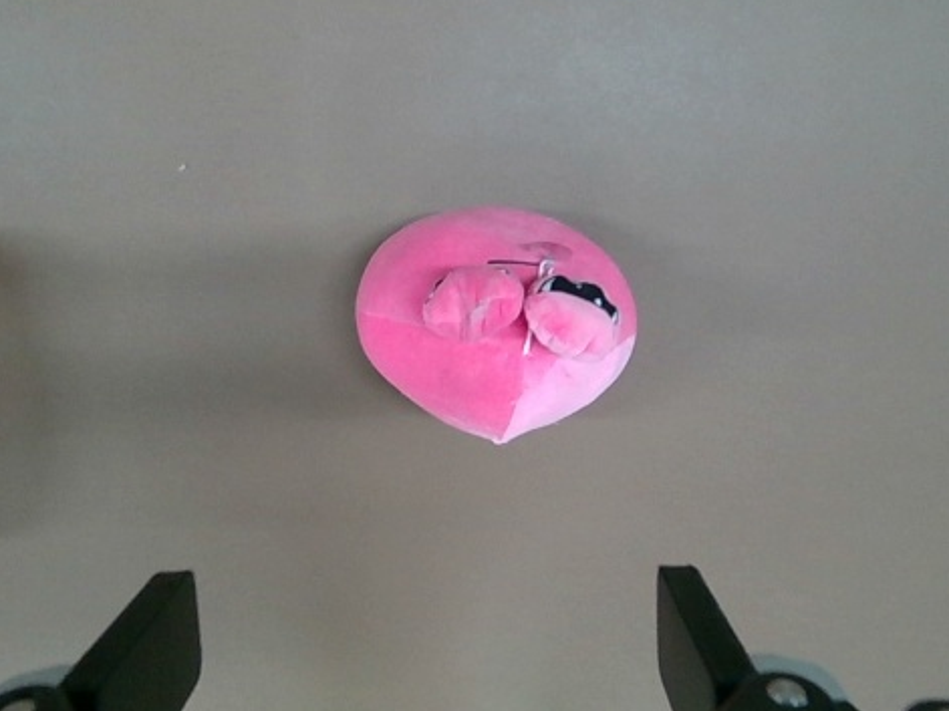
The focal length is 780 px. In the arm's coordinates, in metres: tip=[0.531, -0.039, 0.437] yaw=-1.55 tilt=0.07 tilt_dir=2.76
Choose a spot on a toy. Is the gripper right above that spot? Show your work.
Toy: at (496, 315)
Where the gripper would land: (469, 317)
Gap right in the image: about 0.015 m
Gap up in the image: about 0.002 m
Image right, in the arm's axes = (cos(yaw), sin(yaw)) = (cos(-1.55), sin(-1.55)) = (0.021, -1.000)
Image up, in the arm's axes = (-sin(yaw), cos(yaw)) = (1.000, 0.021)
Move = gap right * image right + gap up * image up = 0.015 * (0.021, -1.000) + 0.002 * (1.000, 0.021) = (0.002, -0.015) m
New position = tip + move = (0.531, -0.039) + (0.002, -0.015) = (0.533, -0.054) m
Distance to move = sqrt(0.002^2 + (-0.015)^2) = 0.015 m
Lined up (within 0.02 m)? 0.015 < 0.02, so yes
